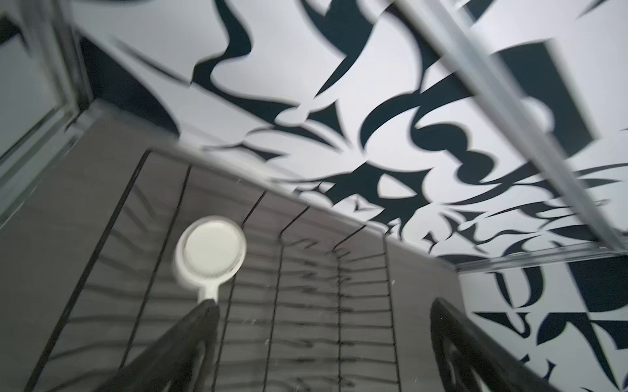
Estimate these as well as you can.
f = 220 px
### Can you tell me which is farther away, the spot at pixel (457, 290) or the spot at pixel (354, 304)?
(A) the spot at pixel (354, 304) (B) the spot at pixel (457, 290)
(B)

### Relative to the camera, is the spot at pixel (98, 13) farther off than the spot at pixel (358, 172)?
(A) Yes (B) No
(B)

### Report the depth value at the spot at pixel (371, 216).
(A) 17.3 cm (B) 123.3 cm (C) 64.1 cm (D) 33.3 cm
(C)

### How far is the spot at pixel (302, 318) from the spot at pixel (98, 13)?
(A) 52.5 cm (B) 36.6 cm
(A)

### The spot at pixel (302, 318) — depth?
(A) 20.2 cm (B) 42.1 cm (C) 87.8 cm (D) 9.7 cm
(B)

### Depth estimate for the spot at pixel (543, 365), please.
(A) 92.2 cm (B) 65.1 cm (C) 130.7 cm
(B)

